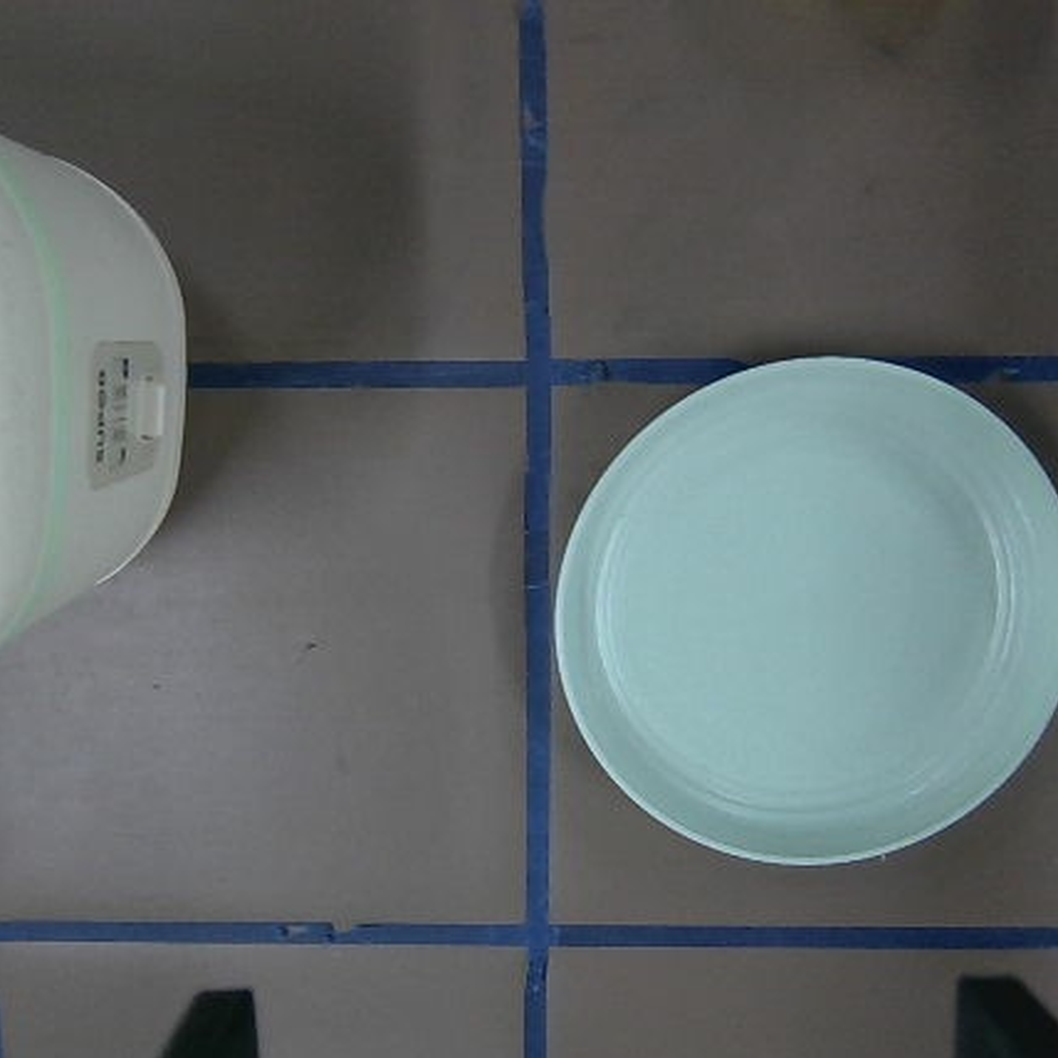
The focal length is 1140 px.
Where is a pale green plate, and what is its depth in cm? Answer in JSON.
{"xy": [819, 582], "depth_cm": 45.5}
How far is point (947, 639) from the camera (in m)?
0.458
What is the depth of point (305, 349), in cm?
44.6
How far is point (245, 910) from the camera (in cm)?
49.9
